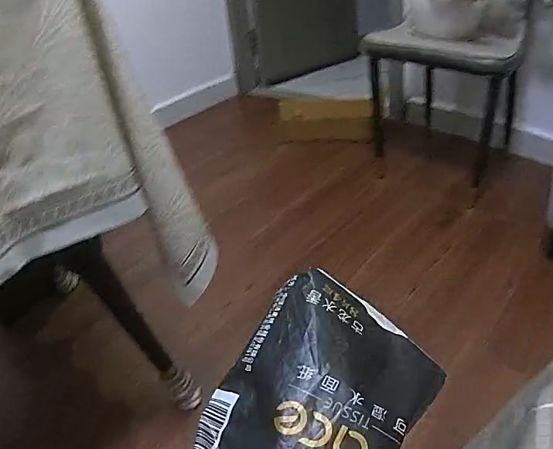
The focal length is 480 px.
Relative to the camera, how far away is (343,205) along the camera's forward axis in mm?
1320

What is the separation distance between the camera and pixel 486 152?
119.5 centimetres

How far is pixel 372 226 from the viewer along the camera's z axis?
1227mm

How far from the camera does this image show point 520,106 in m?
1.470

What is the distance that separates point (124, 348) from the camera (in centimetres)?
95.3

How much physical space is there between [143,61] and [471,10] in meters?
1.310

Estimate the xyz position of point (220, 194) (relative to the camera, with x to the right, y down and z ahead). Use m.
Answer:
(-0.172, -0.096, 1.460)

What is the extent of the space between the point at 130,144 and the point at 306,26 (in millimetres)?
2247

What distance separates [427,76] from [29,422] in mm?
1568

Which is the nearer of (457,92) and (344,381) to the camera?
(344,381)

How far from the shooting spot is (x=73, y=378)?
2.941 ft

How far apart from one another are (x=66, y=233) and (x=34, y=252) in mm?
41

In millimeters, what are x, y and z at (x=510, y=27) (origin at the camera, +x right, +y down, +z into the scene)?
(673, -637, 1224)

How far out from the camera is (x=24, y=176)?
0.427 m

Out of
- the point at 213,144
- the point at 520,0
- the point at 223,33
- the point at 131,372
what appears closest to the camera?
the point at 131,372

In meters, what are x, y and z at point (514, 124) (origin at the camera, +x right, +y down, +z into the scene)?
(0.819, -0.398, 1.512)

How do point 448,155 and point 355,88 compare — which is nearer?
point 448,155

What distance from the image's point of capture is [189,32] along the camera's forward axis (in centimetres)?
202.4

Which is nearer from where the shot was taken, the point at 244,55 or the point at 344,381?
the point at 344,381

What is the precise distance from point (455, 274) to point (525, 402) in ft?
2.750

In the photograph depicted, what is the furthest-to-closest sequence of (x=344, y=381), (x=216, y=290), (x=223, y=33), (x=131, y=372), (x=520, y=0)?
1. (x=223, y=33)
2. (x=520, y=0)
3. (x=216, y=290)
4. (x=131, y=372)
5. (x=344, y=381)

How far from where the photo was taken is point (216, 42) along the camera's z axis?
7.079ft

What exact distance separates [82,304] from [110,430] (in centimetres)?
40.9
